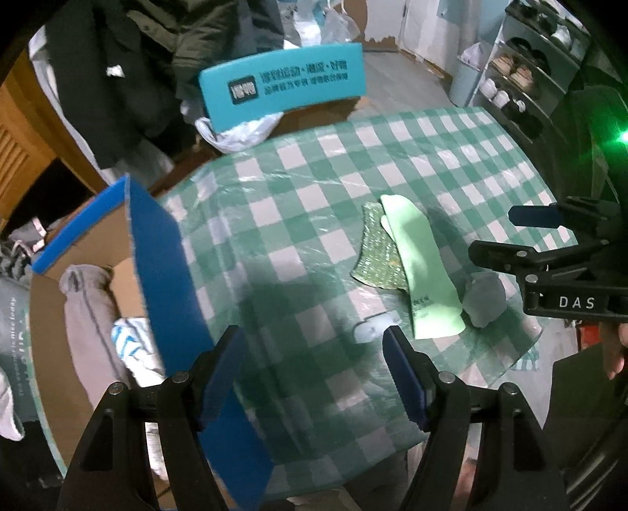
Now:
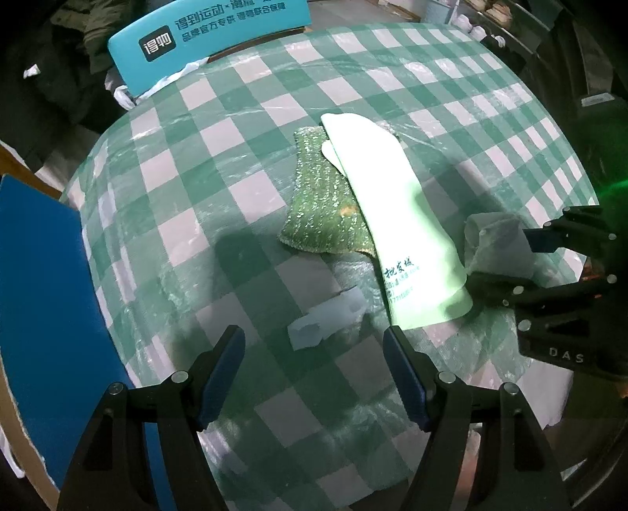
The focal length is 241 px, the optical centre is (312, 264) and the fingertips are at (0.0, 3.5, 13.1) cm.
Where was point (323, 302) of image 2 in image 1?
[375, 316]
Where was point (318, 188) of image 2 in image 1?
[378, 247]
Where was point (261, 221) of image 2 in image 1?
[341, 263]
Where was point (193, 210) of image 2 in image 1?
[294, 248]
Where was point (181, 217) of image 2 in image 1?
[285, 251]
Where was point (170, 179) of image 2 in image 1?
[275, 221]
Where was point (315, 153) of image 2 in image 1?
[376, 223]
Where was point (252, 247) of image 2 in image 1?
[334, 278]
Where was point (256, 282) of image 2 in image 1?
[336, 300]
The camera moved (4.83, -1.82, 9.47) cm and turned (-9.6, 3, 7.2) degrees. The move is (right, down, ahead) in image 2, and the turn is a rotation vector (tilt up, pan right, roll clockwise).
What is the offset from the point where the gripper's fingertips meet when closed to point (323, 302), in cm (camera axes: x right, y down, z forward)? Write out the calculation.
Match in image 1: (375, 316)
Lens distortion: too large to triangulate
Depth: about 14.9 cm
Right of the camera = (x - centre x) * depth / focal length = (323 - 312) * 14.9 / 241 = 0.7 cm
Down from the camera = (y - centre y) * depth / focal length = (302 - 264) * 14.9 / 241 = 2.3 cm
Offset = (right, down, depth) - fingertips = (0.7, 2.3, 14.9) - (0.0, 3.5, 13.1) = (0.7, -1.2, 1.8) cm
Between the fingers? no
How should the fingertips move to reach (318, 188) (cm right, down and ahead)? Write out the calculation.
Match in image 1: (378, 247)
Lens distortion: small
Corrected for the turn = (378, 247) rotated by (9.6, -3, -7.2) degrees = (361, 199)
Disparity in x = 361 - 318 = 43 px
Pixels from centre = 361 - 312 = 49 px
Depth = (focal length * move right - pixels from centre * move ahead) / disparity = (241 * 4.83 - 49 * 9.47) / 43 = (1164.03 - 464.03) / 43 = 700 / 43 = 16.3 cm
Right of the camera: about 0.4 cm
Down from the camera: about -5.3 cm
Offset = (right, down, depth) - fingertips = (0.4, -5.3, 16.3) - (0.0, 3.5, 13.1) = (0.4, -8.8, 3.2) cm
Between the fingers? no
